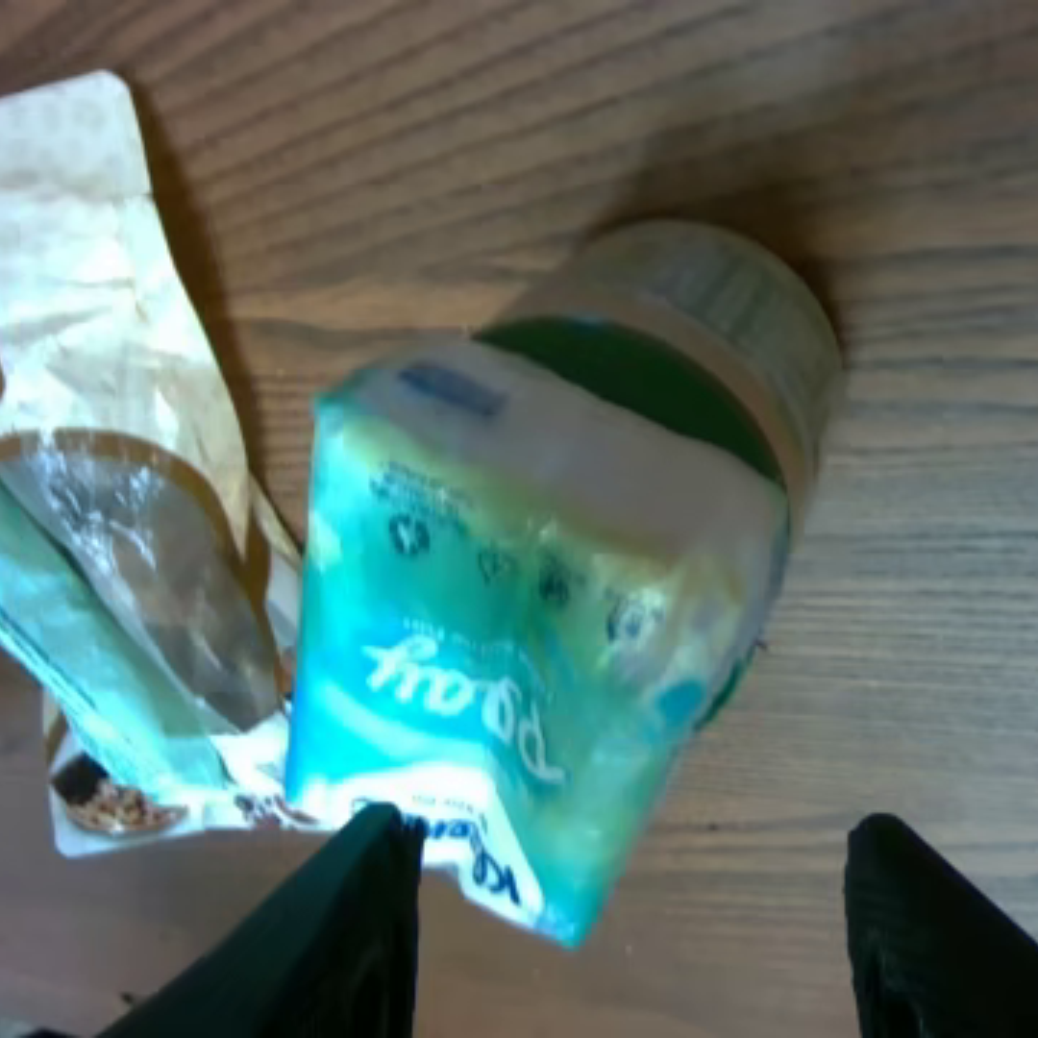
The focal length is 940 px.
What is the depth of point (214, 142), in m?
0.210
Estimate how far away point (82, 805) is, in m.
0.314
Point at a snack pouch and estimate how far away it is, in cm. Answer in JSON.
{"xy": [546, 546], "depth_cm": 9.3}
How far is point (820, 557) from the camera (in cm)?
21.8
